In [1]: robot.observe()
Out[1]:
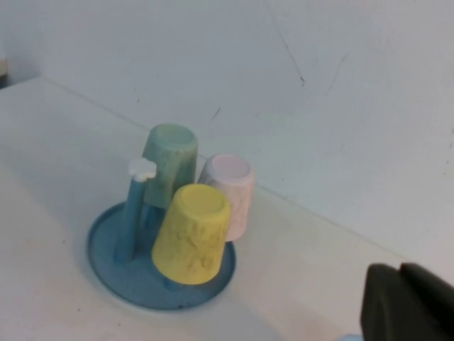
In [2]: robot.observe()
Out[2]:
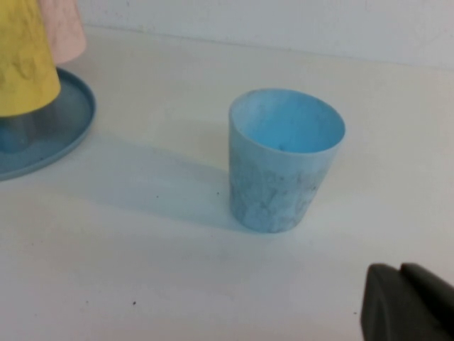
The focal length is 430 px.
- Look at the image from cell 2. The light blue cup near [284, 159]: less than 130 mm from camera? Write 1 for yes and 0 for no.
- 0
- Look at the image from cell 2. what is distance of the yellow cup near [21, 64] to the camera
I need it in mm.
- 289 mm
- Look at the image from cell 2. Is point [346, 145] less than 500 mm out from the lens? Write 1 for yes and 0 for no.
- 1
